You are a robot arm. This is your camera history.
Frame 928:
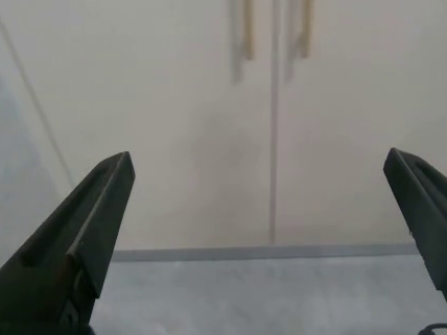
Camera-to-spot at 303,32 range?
47.0 cm

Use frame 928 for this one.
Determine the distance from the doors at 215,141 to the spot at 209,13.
21.1 cm

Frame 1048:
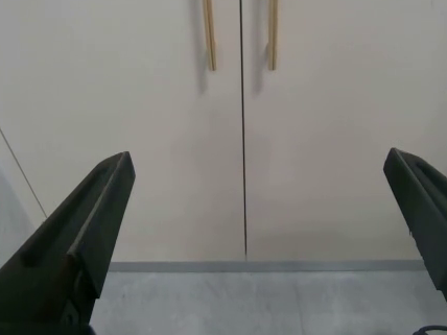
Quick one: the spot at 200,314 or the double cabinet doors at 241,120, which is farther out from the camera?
the spot at 200,314

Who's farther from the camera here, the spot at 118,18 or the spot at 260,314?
the spot at 260,314

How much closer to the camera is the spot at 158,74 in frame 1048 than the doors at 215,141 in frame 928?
11.4 cm

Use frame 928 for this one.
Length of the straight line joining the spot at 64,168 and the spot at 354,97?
53.0 cm

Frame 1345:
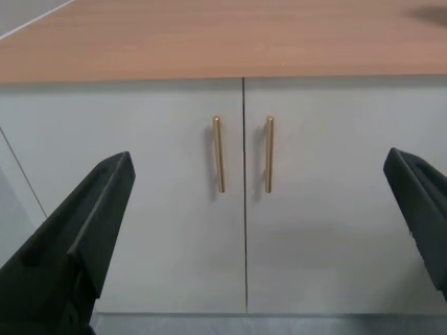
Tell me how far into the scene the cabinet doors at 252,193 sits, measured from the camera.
61.7 cm

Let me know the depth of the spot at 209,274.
77.4 cm

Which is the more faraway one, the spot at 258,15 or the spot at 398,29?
the spot at 258,15

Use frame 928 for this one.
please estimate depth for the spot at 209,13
47.8 cm

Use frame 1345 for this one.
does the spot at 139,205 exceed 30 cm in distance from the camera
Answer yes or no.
yes

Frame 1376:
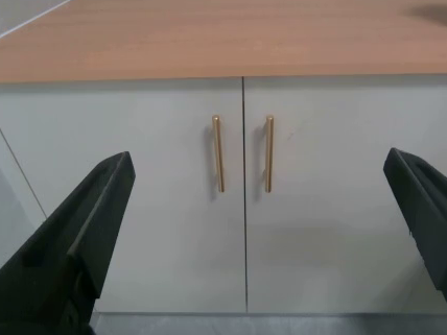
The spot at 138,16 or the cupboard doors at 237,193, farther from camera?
the spot at 138,16

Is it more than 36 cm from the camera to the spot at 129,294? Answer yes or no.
yes

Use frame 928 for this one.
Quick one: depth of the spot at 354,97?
54.4 cm

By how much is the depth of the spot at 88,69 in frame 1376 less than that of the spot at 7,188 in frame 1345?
14.2 cm

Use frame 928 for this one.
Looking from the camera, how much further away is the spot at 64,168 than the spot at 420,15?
18.1 cm

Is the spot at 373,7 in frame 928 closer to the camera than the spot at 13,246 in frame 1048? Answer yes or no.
yes

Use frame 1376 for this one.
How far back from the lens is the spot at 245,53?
50.0 cm

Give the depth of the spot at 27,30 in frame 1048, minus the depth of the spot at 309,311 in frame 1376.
-39.9 cm

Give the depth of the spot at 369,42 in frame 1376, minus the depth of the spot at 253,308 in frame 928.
-23.1 cm

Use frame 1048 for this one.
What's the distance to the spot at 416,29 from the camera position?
43.6 cm

